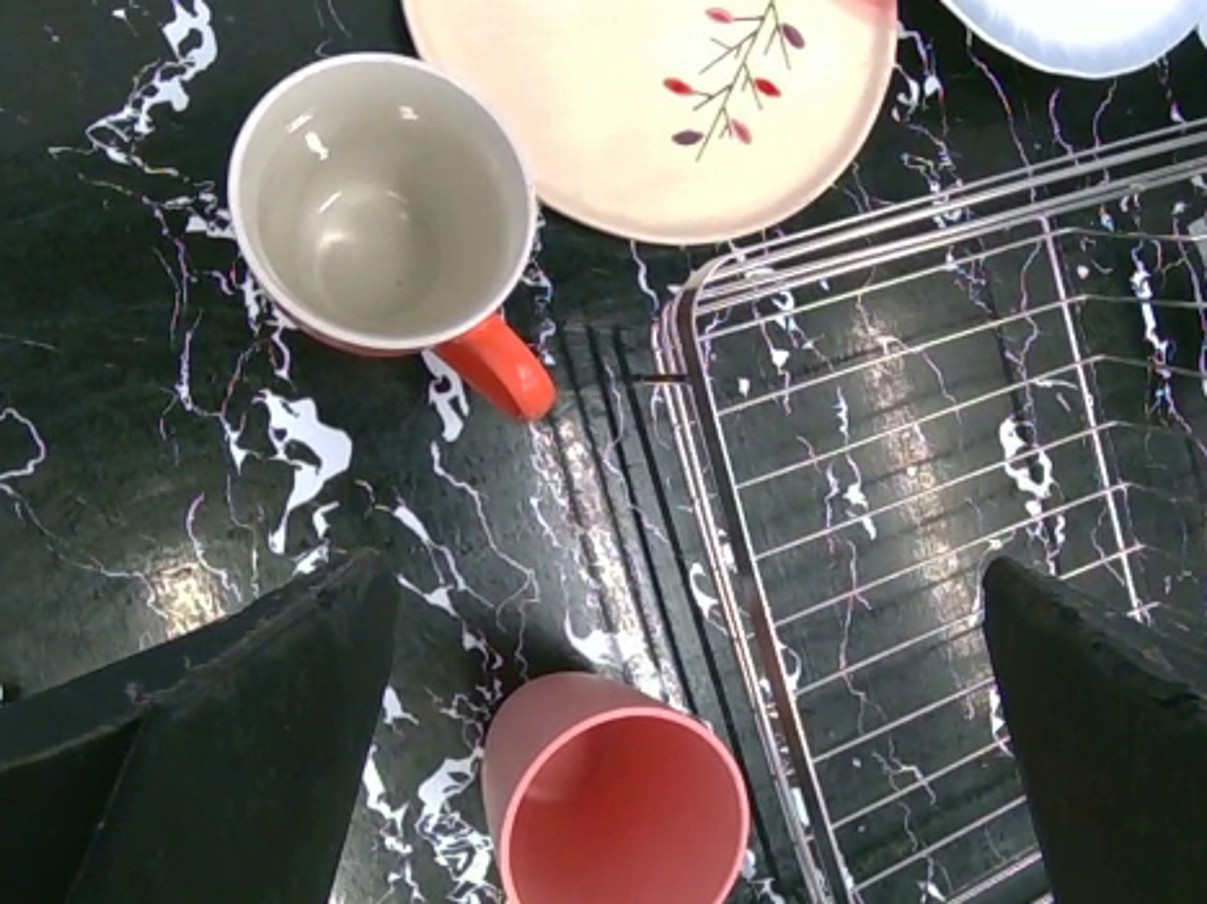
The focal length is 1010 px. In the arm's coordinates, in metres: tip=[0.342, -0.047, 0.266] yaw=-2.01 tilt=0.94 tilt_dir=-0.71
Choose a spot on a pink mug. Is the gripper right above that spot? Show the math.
Pink mug: at (624, 820)
Where the gripper would land: (465, 508)
Offset right in the image ≈ 0.052 m
Offset up in the image ≈ -0.111 m
Image right, in the arm's axes = (cos(yaw), sin(yaw)) = (cos(-2.01), sin(-2.01)) = (-0.425, -0.905)
Image up, in the arm's axes = (-sin(yaw), cos(yaw)) = (0.905, -0.425)
Move = offset right × image right + offset up × image up = 0.052 × (-0.425, -0.905) + (-0.111) × (0.905, -0.425) = (-0.123, 0.000) m
New position = tip + move = (0.342, -0.047) + (-0.123, 0.000) = (0.219, -0.047) m
Distance to move = √((-0.123)² + 0.000²) = 0.123 m
Lined up (within 0.02 m)? 0.123 ≥ 0.02, so no
